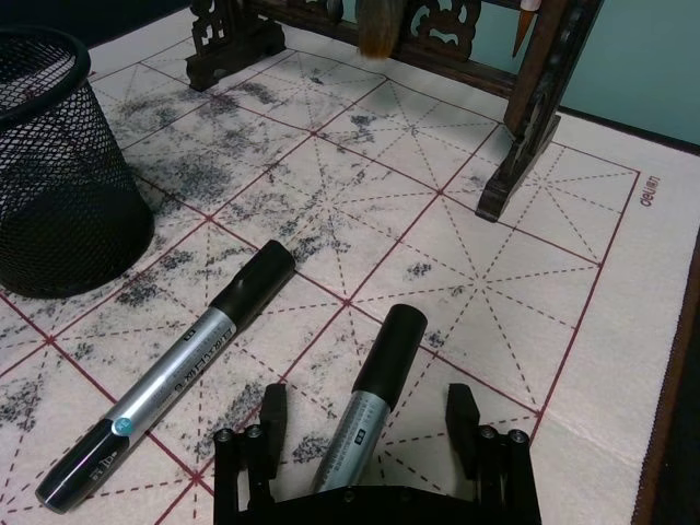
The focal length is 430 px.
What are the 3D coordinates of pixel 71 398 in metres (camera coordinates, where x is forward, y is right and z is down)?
(0.185, -0.119, 0.059)

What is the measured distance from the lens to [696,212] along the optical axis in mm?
261

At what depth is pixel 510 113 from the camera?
25.2cm

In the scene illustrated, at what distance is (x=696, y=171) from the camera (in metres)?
0.288

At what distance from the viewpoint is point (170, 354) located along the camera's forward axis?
0.601ft

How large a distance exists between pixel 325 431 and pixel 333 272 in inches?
3.28

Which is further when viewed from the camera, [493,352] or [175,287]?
[175,287]

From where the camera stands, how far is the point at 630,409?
0.183 m

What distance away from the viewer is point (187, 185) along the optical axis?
274 millimetres

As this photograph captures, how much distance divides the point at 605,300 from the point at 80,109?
0.261m

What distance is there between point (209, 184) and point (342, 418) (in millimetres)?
175

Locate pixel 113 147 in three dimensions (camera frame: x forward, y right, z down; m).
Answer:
(0.208, -0.114, -0.056)

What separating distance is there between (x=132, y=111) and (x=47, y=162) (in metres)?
0.177

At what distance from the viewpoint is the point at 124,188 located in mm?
218

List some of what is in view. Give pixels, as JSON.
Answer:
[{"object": "black wire-mesh pen holder", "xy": [60, 187]}]

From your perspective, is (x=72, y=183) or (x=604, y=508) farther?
(x=72, y=183)

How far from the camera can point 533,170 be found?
288mm

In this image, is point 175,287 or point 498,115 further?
point 498,115
